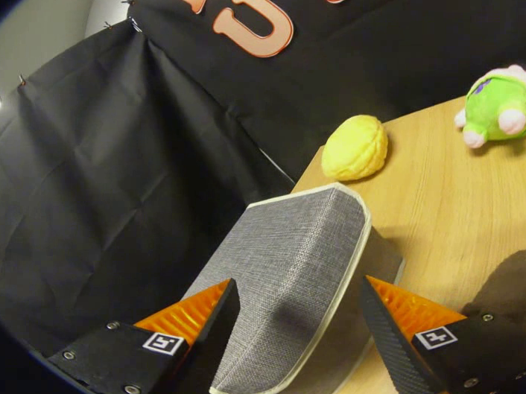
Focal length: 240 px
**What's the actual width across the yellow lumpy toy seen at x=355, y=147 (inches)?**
5.7 inches

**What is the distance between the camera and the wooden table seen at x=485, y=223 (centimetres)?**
23.8 centimetres

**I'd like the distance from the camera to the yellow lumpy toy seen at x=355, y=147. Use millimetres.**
465 millimetres

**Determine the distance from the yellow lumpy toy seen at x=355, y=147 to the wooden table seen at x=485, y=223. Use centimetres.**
29.4 centimetres

